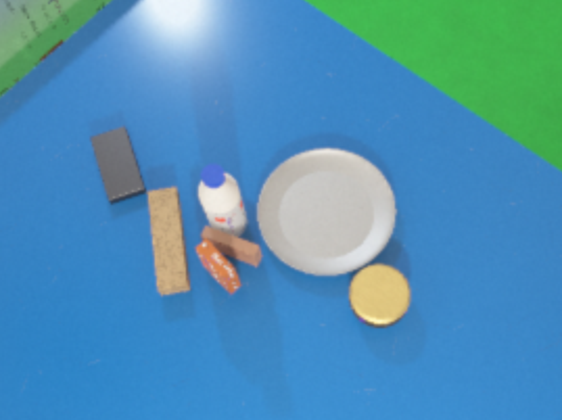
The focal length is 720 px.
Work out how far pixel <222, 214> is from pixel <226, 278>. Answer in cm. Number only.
8.8
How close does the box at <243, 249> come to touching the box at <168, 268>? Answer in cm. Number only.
2.9
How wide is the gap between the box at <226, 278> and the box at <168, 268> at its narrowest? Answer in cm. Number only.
2.4
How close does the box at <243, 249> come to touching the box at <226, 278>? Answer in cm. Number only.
1.1
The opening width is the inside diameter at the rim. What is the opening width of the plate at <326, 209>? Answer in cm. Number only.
20.0
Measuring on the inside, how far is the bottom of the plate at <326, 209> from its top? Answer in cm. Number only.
1.5
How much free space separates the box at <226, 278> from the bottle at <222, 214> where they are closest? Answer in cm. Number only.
3.3
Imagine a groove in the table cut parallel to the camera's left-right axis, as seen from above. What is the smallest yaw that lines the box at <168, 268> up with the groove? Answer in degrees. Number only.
81
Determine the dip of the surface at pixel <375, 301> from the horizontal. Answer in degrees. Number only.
0
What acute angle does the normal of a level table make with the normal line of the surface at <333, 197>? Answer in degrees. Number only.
0
